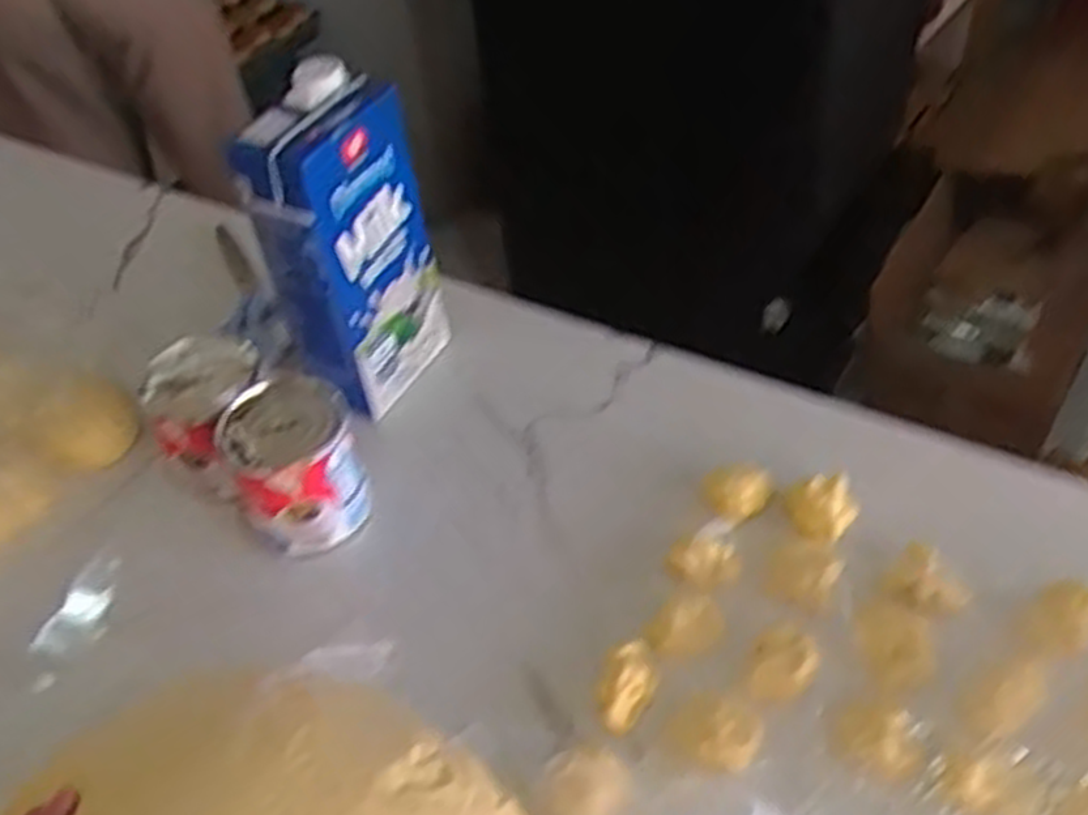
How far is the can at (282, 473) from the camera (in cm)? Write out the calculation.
Edges: (268, 376), (334, 548)
Actual span ≈ 11.1 cm
Span in pixels = √((334 - 268)² + (548 - 376)²) = 184 px
Focal length ≈ 1040 px
Distance = focal length · actual span / span in pixels = 1040 · 11.1 / 184 = 62.7 cm
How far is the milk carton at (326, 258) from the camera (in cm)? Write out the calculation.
Edges: (293, 71), (408, 389)
Actual span ≈ 21.4 cm
Span in pixels = √((408 - 293)² + (389 - 71)²) = 338 px
Distance = focal length · actual span / span in pixels = 1040 · 21.4 / 338 = 65.8 cm
